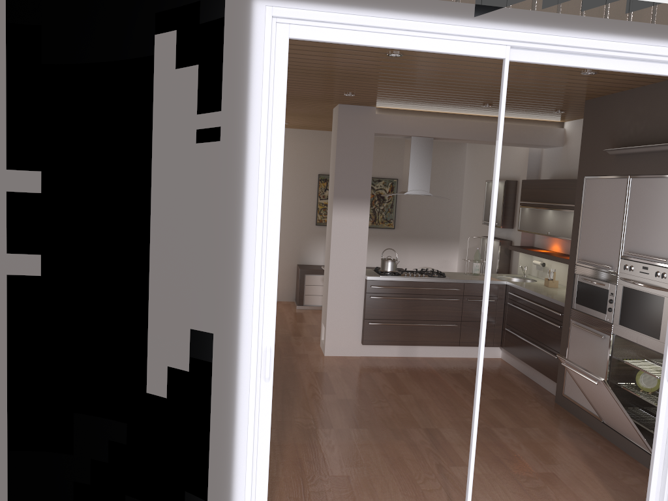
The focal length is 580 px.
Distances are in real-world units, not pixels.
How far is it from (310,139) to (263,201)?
6487 millimetres

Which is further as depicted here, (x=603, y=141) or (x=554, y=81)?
(x=603, y=141)

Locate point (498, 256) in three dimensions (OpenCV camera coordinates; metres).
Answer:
(2.06, 0.08, 7.26)

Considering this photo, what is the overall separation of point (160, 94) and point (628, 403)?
13.7ft

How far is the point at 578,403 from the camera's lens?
4924 millimetres

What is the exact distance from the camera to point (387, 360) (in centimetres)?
629

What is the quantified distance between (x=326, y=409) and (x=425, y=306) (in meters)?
2.00

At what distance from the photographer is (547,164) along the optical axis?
22.2 feet

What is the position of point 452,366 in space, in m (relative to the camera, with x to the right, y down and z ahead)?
(1.27, 1.25, 6.19)

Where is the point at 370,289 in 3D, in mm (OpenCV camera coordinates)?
(390, 418, 6228)

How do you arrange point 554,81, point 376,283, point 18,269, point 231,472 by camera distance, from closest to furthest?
point 18,269 → point 231,472 → point 554,81 → point 376,283

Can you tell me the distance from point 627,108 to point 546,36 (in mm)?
2113

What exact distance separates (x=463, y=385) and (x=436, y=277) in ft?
4.21

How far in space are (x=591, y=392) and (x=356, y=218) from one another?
2.88m

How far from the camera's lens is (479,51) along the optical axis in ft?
8.91

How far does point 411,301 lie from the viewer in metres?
6.31

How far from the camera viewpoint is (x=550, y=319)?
550cm

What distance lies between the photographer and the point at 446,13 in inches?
104

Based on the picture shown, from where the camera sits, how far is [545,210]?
616cm

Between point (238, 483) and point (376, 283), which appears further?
point (376, 283)

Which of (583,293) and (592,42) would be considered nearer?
(592,42)

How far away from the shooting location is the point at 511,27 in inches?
106

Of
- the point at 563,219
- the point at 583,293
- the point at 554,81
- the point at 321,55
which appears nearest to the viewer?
the point at 321,55
